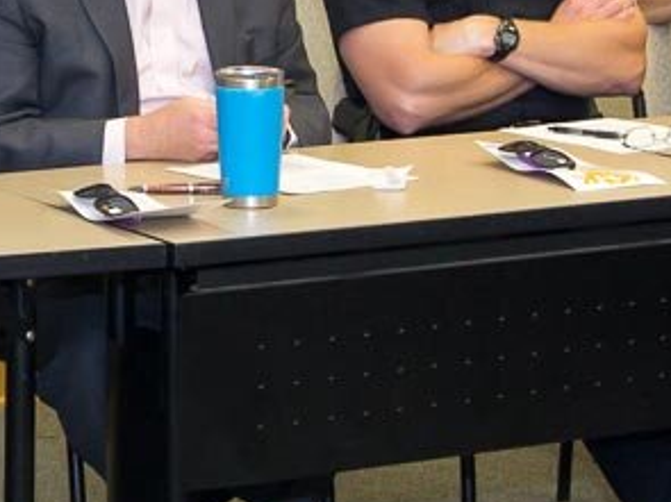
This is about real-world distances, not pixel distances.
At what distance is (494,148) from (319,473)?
63 cm

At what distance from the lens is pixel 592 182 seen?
2.94 meters

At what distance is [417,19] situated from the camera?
12.4 ft

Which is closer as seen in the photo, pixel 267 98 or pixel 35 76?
pixel 267 98

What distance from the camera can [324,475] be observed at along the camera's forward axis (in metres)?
3.01

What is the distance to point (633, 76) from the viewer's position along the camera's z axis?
3861 millimetres

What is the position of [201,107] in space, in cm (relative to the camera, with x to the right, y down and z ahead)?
(-18, -19, 309)

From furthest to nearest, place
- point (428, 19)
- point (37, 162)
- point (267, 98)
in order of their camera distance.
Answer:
1. point (428, 19)
2. point (37, 162)
3. point (267, 98)

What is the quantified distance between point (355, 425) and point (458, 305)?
0.64 feet

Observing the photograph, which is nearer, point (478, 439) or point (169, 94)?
point (478, 439)

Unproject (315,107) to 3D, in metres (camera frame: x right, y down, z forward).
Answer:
(-0.03, -0.22, 3.53)

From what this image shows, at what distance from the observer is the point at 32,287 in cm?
268

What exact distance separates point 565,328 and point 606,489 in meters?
1.14

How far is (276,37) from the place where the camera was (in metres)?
3.57

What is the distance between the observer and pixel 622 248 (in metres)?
2.96

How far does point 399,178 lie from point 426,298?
0.61 ft

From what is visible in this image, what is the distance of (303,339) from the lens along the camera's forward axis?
277cm

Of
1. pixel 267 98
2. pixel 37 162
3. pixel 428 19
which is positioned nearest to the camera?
pixel 267 98

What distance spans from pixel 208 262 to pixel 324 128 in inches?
36.3

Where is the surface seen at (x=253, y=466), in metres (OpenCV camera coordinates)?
(-0.10, 0.26, 2.78)

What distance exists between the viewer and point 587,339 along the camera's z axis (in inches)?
117

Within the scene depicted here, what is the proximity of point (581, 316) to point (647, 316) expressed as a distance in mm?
98

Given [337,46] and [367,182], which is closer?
[367,182]
